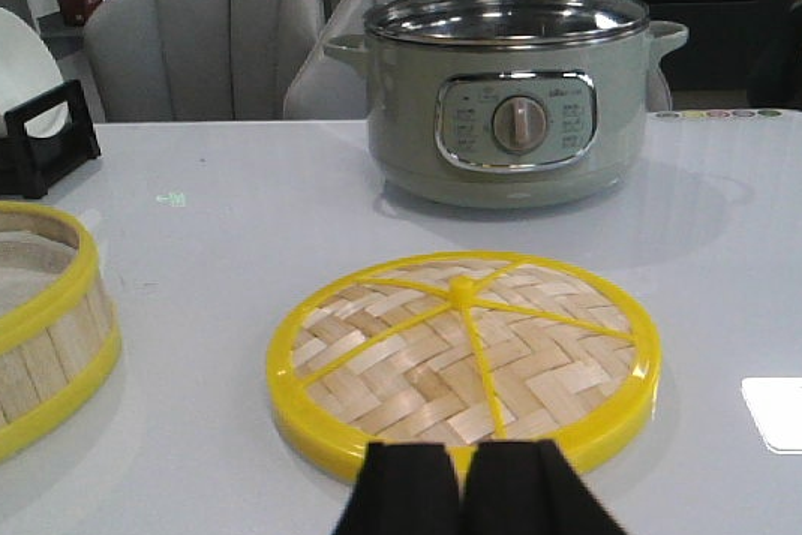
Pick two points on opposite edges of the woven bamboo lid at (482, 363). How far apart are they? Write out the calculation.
True size ≈ 21.2 cm
Edges: (267, 370), (659, 358)
Size in the image = √((659 − 267)² + (370 − 358)²) = 392 px
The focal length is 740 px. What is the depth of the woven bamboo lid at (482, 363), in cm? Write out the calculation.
Depth = focal length × true size / size in the image = 740 × 21.2 / 392 = 40.0 cm
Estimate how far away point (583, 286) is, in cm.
46.3
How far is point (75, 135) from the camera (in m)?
0.747
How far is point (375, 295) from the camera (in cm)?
44.1
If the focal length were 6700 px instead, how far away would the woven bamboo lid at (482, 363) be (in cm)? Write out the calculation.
Depth = focal length × true size / size in the image = 6700 × 21.2 / 392 = 362.3 cm
